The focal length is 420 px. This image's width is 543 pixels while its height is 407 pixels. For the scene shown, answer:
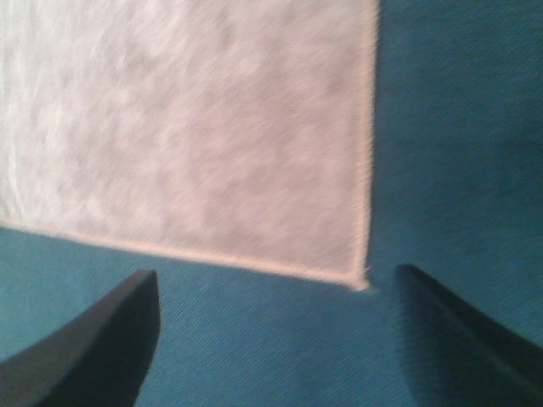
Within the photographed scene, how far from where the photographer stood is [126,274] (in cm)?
29.5

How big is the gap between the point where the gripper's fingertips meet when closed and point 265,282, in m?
0.120

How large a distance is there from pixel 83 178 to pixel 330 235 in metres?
0.186

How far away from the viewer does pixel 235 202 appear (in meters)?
0.240

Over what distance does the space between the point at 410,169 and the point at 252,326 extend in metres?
0.129

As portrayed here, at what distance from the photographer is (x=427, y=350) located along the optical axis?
0.097 metres

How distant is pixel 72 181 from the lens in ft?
1.006

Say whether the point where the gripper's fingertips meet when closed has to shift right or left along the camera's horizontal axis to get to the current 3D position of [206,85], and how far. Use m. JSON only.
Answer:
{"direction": "left", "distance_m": 0.036}

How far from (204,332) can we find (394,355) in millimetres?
119

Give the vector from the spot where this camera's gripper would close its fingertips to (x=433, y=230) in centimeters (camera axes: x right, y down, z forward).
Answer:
(7.1, -1.3, 6.9)

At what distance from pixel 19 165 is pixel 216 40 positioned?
208 millimetres

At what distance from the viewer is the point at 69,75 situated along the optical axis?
0.290 m

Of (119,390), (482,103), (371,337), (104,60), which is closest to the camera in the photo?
(119,390)

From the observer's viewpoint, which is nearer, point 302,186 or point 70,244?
point 302,186

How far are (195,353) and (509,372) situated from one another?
0.774 feet

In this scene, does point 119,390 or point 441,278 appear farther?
point 441,278

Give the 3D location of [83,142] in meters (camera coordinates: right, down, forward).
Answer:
(-0.129, -0.032, 0.294)

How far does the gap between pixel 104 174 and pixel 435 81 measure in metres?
0.215

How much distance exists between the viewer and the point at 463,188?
7.11 inches

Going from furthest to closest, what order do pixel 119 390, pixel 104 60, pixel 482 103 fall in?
pixel 104 60
pixel 482 103
pixel 119 390

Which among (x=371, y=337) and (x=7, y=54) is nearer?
(x=371, y=337)

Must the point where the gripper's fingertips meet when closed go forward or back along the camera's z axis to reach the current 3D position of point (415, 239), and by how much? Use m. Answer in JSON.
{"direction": "forward", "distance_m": 0.073}

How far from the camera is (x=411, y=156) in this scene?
18.9 cm

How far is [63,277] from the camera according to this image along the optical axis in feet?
1.087

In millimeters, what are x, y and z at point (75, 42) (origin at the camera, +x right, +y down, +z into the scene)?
(-129, -96, 282)

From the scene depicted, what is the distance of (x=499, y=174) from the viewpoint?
0.173 meters

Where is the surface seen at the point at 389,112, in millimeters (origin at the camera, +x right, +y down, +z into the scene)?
(53, -34, 191)
